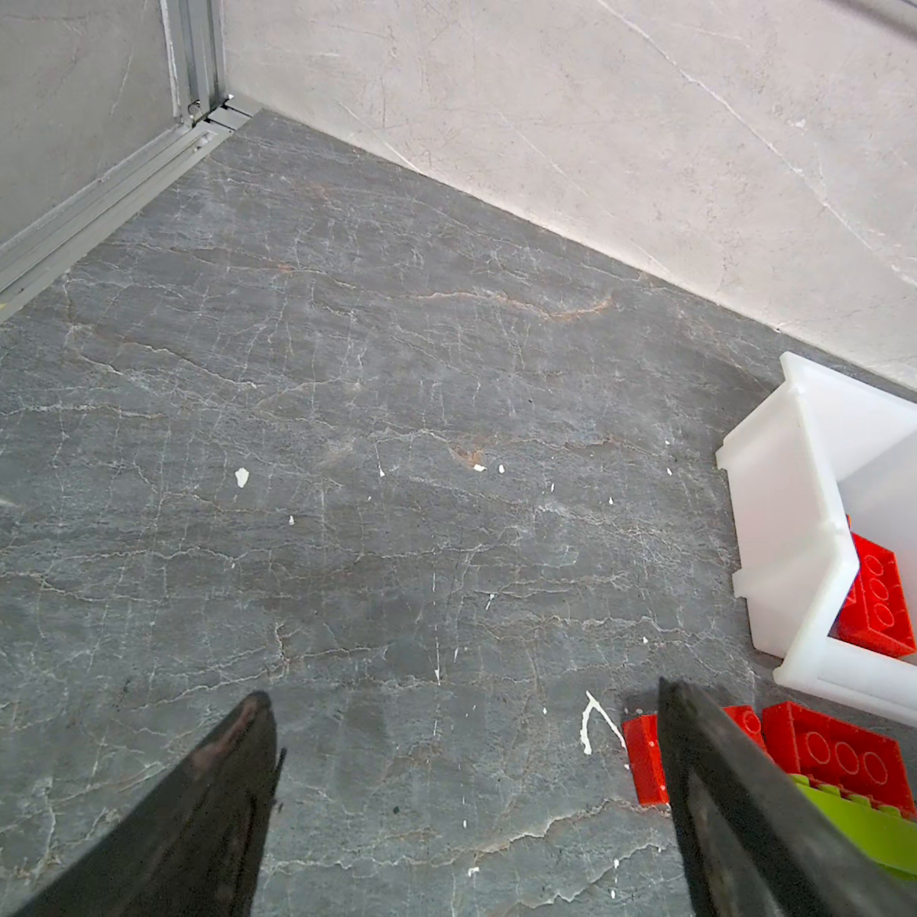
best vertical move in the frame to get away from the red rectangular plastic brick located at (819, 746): up
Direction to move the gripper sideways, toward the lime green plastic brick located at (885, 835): right.
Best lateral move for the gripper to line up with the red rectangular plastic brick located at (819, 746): right.
